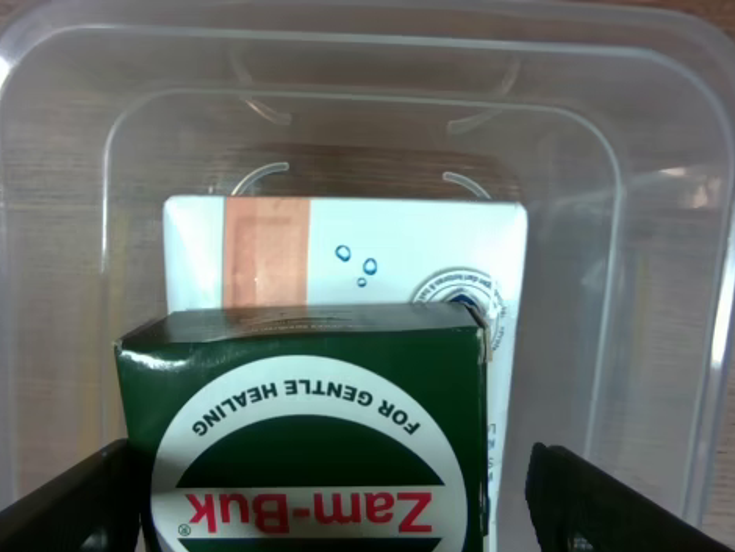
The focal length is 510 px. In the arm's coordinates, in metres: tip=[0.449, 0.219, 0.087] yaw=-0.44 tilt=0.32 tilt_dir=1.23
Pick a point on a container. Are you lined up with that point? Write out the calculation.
Container: at (568, 108)
Spot straight below the gripper: (346, 465)
Error right in the image ≈ 0.073 m
Error up in the image ≈ 0.085 m
Image right, in the arm's axes = (cos(yaw), sin(yaw)) = (cos(-0.44), sin(-0.44)) = (0.905, -0.426)
Image up, in the arm's axes = (-sin(yaw), cos(yaw)) = (0.426, 0.905)
Move = error right × image right + error up × image up = 0.073 × (0.905, -0.426) + 0.085 × (0.426, 0.905) = (0.102, 0.046) m
Goal = tip + move = (0.449, 0.219) + (0.102, 0.046) = (0.551, 0.265) m
Distance to move = √(0.102² + 0.046²) = 0.112 m
Lined up (within 0.02 m)? 0.112 ≥ 0.02, so no
